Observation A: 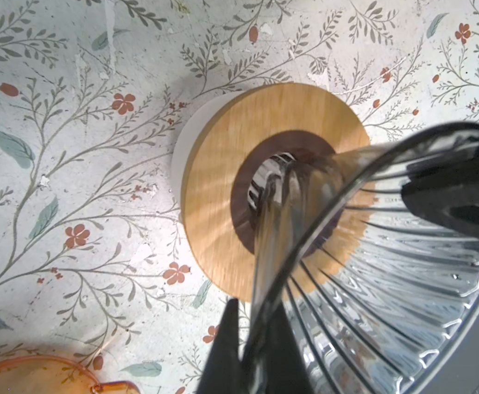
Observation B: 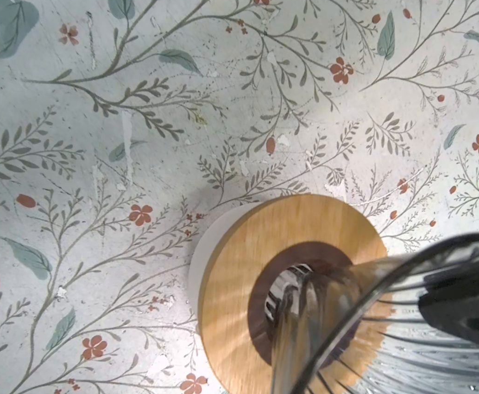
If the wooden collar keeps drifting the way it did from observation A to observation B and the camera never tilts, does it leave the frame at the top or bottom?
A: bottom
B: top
A

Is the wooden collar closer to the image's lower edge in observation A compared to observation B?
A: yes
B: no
B

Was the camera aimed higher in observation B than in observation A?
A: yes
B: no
A

